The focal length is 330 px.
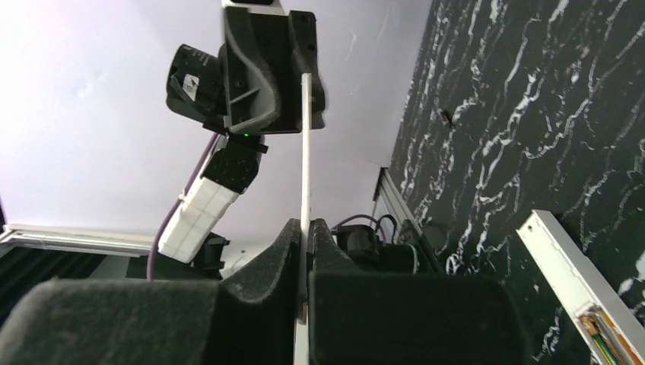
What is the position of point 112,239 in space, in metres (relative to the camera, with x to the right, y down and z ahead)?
(-0.563, 0.144, 0.873)

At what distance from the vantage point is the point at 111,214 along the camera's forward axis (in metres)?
0.86

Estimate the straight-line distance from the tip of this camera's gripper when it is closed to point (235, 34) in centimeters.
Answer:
17.6

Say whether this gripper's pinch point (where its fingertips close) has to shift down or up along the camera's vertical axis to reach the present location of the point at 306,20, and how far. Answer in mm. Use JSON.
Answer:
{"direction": "up", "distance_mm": 158}

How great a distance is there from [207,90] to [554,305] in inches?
15.14

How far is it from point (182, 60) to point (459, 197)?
1.281 feet

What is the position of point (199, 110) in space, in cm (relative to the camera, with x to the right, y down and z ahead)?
(-13.3, -8.1, 35.5)

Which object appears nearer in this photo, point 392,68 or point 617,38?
point 617,38

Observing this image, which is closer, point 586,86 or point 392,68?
point 586,86

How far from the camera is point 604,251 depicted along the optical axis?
25.0 centimetres

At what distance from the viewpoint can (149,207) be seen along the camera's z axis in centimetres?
85.5

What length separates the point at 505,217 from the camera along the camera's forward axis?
36.7 cm

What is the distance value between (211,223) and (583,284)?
1.361 feet

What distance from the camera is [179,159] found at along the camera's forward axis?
0.80m

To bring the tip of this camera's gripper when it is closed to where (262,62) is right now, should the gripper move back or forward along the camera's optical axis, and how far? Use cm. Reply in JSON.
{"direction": "forward", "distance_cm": 8.0}

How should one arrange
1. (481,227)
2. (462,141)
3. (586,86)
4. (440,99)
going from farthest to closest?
1. (440,99)
2. (462,141)
3. (481,227)
4. (586,86)

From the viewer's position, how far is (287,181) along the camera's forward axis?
2.746 feet

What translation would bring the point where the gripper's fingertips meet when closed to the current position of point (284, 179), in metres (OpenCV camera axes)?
(-0.090, -0.035, 0.684)

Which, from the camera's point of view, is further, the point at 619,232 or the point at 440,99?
the point at 440,99

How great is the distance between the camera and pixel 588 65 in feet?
0.93

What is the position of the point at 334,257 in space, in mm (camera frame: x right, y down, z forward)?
(3, 21, 95)

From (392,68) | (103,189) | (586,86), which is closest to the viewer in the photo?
(586,86)

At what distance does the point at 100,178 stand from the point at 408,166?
0.74 m

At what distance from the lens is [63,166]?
79.3cm

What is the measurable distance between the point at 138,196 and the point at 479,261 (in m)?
0.80

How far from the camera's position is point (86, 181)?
0.81 m

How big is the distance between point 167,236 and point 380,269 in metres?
0.33
